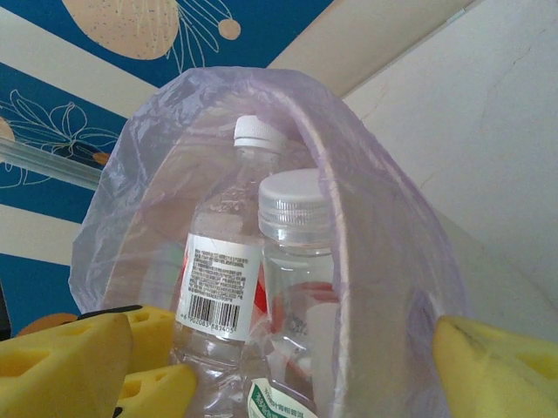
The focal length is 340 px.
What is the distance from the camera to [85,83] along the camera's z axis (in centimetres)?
62.7

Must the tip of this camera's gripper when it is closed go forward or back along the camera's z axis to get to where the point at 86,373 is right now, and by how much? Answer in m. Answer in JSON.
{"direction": "back", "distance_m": 0.019}

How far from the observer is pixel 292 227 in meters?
0.143

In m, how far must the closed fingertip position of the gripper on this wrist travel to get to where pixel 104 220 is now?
0.225

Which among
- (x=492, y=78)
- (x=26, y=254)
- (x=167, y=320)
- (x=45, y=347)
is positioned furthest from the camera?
(x=26, y=254)

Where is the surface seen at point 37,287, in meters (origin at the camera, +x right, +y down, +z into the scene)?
(-0.530, 0.174, 0.747)

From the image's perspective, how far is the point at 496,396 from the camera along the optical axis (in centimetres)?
6.8

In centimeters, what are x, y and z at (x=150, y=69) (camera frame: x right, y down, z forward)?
(-22.2, -24.5, 59.5)

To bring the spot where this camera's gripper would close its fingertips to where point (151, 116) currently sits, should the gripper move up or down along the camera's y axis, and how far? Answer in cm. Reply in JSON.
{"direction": "up", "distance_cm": 10.2}

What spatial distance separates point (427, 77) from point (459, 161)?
5.82 inches

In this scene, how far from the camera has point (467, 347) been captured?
7.8cm

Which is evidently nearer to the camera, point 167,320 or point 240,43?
point 167,320

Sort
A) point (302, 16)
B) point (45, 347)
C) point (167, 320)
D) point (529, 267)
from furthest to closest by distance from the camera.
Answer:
point (302, 16), point (529, 267), point (167, 320), point (45, 347)

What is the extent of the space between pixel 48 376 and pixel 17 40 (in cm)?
68.8

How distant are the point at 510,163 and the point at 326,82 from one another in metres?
0.353

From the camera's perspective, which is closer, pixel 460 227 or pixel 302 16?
pixel 460 227

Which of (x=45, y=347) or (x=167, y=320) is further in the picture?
(x=167, y=320)

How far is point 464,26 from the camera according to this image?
1.466 ft

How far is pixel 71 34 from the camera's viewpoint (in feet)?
1.765

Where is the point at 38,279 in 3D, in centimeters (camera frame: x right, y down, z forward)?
(-53.1, 15.8, 75.5)

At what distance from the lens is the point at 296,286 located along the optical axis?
0.146m

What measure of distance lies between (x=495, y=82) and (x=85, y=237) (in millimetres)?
451

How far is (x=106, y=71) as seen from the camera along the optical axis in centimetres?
60.1

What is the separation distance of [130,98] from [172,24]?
0.200m

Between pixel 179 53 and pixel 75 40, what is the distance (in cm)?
16.4

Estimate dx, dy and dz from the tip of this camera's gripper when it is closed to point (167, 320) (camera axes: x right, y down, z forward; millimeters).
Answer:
(-67, 33, 110)

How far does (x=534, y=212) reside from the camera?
12.53 inches
